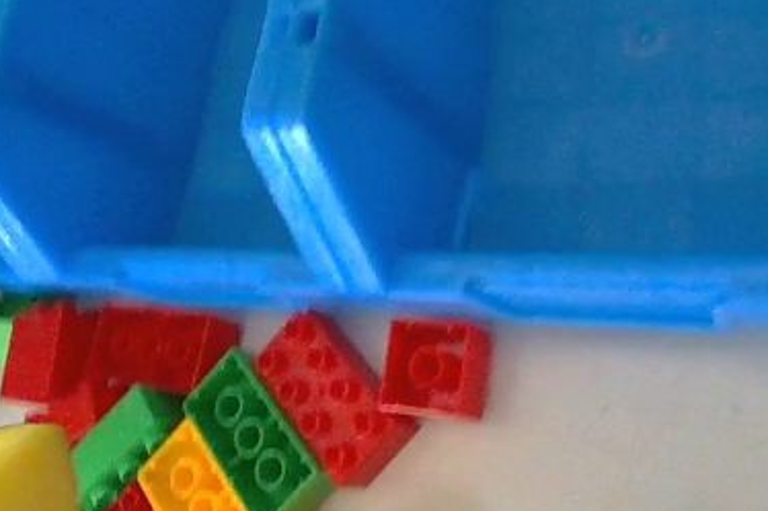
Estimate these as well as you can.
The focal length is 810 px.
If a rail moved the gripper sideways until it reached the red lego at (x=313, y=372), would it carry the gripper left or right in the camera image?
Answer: left
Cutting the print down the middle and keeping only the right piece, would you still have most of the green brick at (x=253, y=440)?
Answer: no
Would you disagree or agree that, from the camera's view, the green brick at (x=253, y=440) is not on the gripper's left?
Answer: disagree
